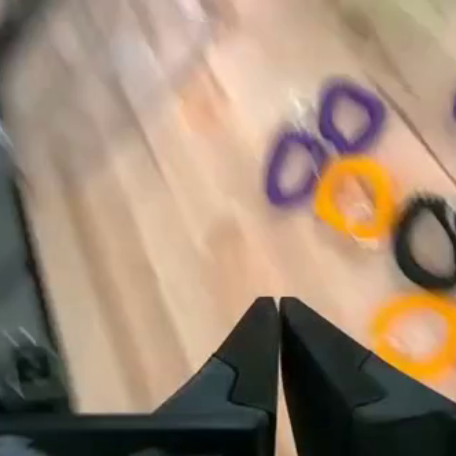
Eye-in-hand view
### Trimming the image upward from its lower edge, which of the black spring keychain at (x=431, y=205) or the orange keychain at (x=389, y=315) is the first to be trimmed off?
the orange keychain

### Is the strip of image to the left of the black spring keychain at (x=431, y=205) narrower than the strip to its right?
no

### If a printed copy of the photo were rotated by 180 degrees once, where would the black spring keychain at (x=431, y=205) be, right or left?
left

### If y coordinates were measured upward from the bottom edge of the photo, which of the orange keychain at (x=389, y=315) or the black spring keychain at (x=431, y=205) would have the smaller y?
the orange keychain

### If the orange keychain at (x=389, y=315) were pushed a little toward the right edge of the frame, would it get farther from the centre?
yes

